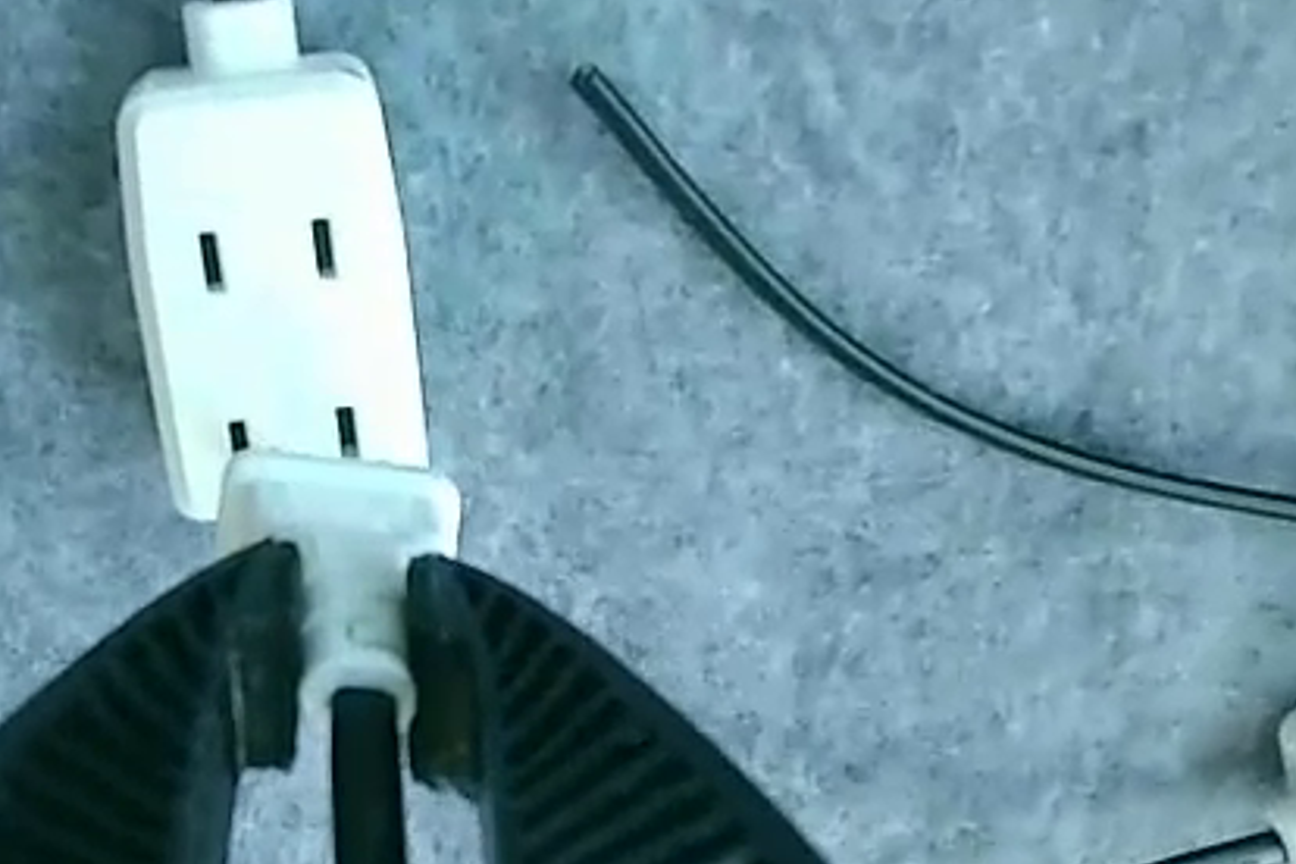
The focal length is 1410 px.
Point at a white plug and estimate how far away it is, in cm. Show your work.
Pixel: (270, 277)
Opposite edges: (133, 273), (401, 224)
Size in the image = √((401 - 133)² + (273 - 224)²) = 272 px
Real size ≈ 2.9 cm
Distance = focal length · real size / size in the image = 1410 · 2.9 / 272 = 15.0 cm
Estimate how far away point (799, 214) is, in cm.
17.3
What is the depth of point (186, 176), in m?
0.14
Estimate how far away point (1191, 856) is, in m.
0.20
